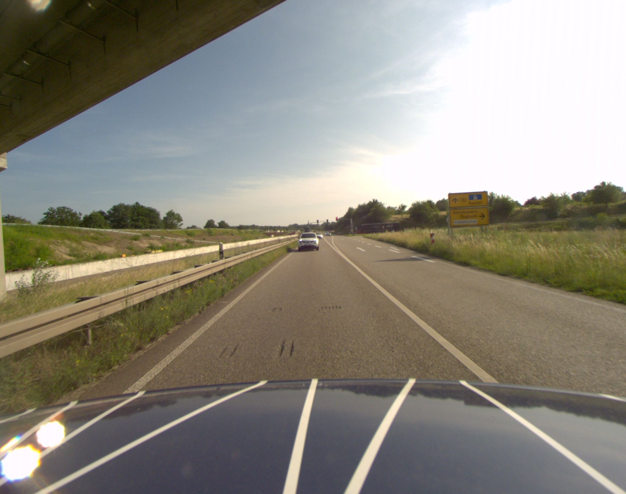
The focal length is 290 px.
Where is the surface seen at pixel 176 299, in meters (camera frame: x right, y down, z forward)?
(-3.00, 1.14, 6.43)

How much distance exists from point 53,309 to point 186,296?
464 cm

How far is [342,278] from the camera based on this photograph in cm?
998

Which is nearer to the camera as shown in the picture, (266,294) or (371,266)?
(266,294)

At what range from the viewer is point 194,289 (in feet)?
24.5

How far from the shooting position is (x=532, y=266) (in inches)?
364

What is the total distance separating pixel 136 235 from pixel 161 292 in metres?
83.2

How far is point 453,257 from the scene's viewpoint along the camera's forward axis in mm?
14404

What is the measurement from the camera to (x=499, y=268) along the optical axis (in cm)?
1037

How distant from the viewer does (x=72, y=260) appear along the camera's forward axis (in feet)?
136

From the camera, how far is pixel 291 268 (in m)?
13.3

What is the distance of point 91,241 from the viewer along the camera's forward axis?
199ft

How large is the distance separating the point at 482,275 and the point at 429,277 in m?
1.99

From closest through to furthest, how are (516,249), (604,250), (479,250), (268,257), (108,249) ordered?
(604,250) < (516,249) < (479,250) < (268,257) < (108,249)

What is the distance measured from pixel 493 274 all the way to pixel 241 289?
8.44 m

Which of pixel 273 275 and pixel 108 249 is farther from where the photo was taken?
pixel 108 249

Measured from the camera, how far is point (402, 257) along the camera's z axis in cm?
1647

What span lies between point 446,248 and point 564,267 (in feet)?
25.7

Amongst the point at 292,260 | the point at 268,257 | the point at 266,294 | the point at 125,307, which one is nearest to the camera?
the point at 125,307

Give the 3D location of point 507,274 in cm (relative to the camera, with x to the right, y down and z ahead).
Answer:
(635, 88, 939)

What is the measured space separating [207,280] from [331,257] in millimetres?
9709

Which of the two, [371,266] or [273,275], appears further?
[371,266]

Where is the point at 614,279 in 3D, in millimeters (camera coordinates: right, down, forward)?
(7040, 746, 6701)
